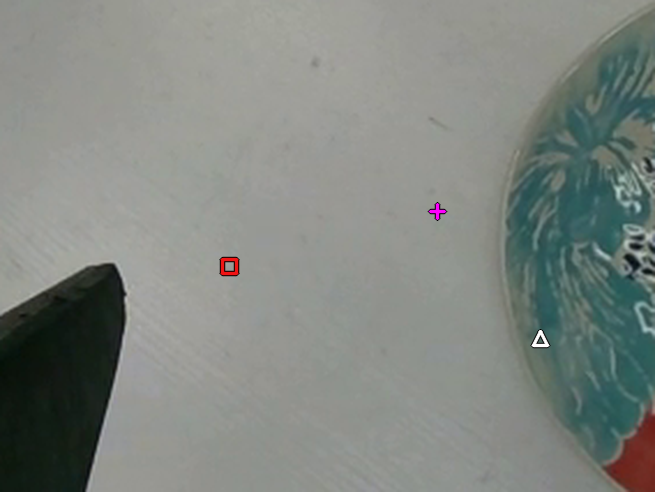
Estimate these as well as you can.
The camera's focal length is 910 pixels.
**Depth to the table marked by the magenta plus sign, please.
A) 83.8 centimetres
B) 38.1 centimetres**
B)

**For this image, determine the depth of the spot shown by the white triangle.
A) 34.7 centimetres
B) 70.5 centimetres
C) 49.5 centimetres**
A)

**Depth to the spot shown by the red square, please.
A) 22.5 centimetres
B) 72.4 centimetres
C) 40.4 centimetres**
C)

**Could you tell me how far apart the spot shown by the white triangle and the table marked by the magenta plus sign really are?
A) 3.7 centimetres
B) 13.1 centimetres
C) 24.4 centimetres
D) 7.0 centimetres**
D)

